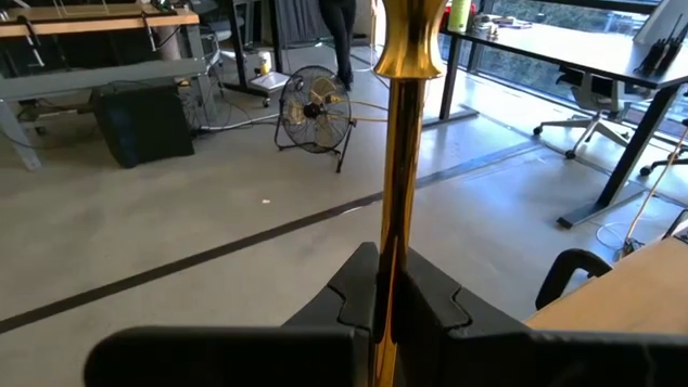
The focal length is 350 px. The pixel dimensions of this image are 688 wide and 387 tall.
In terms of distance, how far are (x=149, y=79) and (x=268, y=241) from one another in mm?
1387

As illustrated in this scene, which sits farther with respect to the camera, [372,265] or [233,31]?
[233,31]

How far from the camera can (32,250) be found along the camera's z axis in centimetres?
165.1

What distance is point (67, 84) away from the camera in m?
2.21

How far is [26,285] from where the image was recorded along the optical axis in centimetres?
148.1

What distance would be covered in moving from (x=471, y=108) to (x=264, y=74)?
1954mm

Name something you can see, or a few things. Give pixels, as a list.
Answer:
- top cup [408, 47]

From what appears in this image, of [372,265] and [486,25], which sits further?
[486,25]

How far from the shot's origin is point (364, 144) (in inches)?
100.49

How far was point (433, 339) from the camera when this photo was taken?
0.06 m

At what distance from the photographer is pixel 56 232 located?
1.76 m

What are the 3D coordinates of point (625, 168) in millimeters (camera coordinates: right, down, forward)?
(1461, -129, 1787)

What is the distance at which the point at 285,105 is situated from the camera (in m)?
2.29

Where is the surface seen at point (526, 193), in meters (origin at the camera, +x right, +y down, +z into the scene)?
(1.091, 0.000, 2.074)

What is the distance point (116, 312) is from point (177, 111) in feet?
4.32

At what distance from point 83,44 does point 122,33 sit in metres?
0.27

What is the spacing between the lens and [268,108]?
2.95 metres

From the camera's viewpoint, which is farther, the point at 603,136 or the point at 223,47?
the point at 223,47
